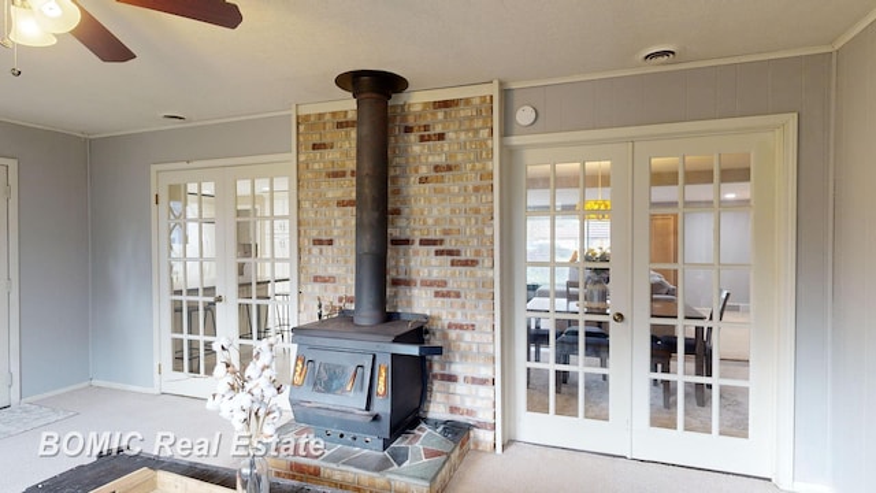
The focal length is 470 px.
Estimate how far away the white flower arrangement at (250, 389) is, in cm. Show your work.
Endpoints: (261, 339), (261, 453)
True size ≈ 34.7 cm
Size in the image = 453 - 339 = 114 px
Distance = focal length * true size / size in the image = 470 * 34.7 / 114 = 143.1 cm
